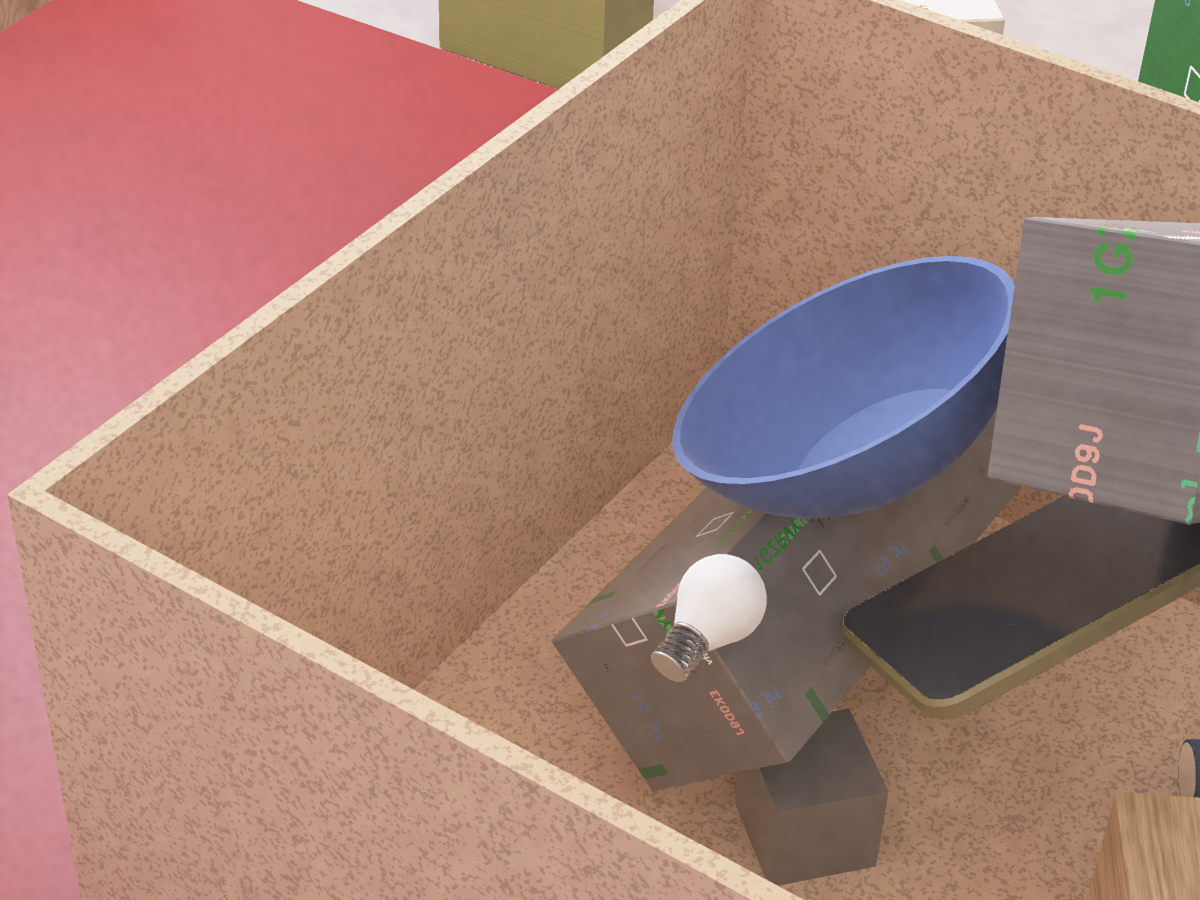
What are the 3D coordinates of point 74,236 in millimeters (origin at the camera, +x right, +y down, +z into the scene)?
(-255, -104, 1115)

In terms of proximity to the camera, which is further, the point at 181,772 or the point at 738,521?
the point at 738,521

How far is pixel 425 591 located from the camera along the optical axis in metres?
0.86

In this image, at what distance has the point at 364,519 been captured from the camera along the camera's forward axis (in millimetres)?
804

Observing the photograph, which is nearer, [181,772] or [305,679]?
[305,679]

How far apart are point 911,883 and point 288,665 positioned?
308 mm

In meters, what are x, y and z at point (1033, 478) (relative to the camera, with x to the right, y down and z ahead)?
(0.130, 0.009, 0.690)

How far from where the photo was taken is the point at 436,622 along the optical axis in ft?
2.89

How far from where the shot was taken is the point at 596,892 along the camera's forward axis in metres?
0.58

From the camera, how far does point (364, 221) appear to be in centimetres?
113.2

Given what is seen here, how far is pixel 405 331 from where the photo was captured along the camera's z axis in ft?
2.55

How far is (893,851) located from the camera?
834 mm

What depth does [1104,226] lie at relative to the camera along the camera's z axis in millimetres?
681

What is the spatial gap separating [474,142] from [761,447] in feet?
1.40

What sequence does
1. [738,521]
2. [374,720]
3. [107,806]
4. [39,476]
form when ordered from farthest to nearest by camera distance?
1. [738,521]
2. [107,806]
3. [39,476]
4. [374,720]

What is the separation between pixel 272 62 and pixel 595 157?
0.45 metres

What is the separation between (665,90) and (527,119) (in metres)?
0.09

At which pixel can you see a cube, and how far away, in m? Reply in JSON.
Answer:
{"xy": [816, 806], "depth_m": 0.796}
